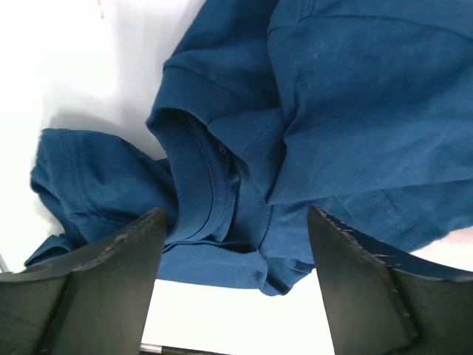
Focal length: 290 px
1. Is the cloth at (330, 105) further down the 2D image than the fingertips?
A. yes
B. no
B. no
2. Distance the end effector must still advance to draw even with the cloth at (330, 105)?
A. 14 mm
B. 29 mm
B. 29 mm
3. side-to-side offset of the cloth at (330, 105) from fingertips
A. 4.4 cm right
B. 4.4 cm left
A. 4.4 cm right
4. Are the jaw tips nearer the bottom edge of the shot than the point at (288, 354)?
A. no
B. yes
A. no
